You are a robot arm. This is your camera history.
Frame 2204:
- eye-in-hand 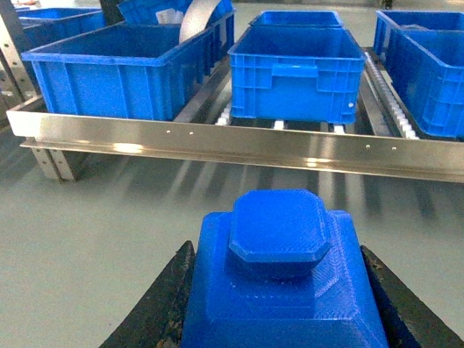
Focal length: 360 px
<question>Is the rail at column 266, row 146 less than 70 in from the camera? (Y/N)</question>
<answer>Y</answer>
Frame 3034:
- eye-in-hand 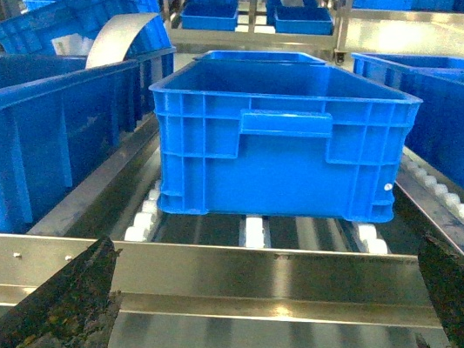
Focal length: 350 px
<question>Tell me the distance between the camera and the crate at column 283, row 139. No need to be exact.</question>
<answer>Maybe 16 in.</answer>
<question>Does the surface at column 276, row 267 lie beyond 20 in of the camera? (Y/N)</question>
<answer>N</answer>
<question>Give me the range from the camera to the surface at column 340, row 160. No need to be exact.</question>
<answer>It's 16 in away.</answer>
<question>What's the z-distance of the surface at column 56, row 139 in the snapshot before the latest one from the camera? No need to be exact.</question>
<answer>Close to 37 in.</answer>
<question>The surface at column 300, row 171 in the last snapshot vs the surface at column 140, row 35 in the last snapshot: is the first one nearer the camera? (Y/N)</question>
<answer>Y</answer>
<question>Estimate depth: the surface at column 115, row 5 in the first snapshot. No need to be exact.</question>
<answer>About 57 in from the camera.</answer>
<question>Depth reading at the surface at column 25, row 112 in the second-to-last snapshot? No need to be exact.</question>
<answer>36 in.</answer>
